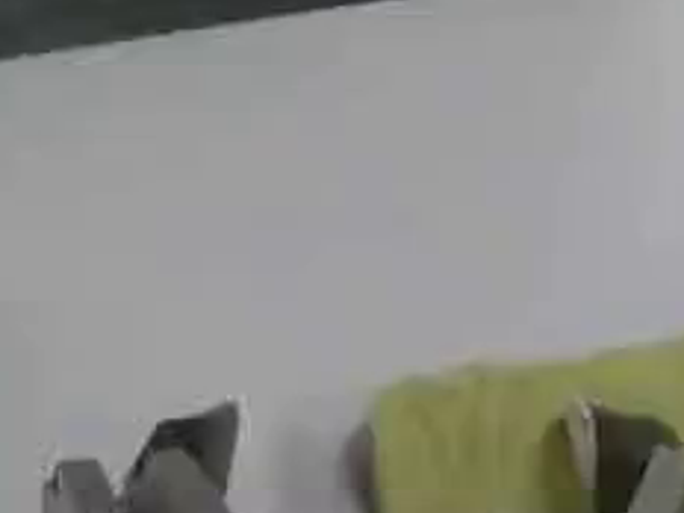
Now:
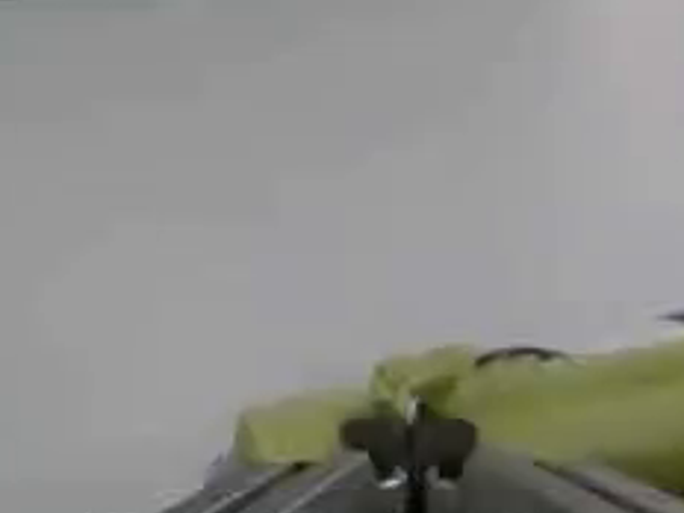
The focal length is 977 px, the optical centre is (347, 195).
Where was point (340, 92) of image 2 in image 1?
[470, 204]
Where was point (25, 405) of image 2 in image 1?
out of view
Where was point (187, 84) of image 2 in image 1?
[254, 191]
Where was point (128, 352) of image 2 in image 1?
out of view
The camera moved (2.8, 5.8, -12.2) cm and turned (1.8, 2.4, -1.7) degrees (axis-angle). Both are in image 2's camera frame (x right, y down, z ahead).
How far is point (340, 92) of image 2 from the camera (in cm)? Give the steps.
Same point in image 1: (470, 204)
Lens distortion: small
Without the rotation = (470, 204) rotated by (-1.8, -2.4, 1.7) degrees = (428, 238)
Disparity in y = 238 - 92 = 146 px
Pixels from centre = 238 - 195 = 43 px
Depth = (focal length · move down - pixels from centre · move ahead) / disparity = (977 · 5.8 - 43 · (-12.2)) / 146 = (5666.6 - (-524.6)) / 146 = 6191.2 / 146 = 42.4 cm
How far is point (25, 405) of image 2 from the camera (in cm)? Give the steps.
Same point in image 1: out of view, so can't triangulate
Depth ≈ 26.8 cm
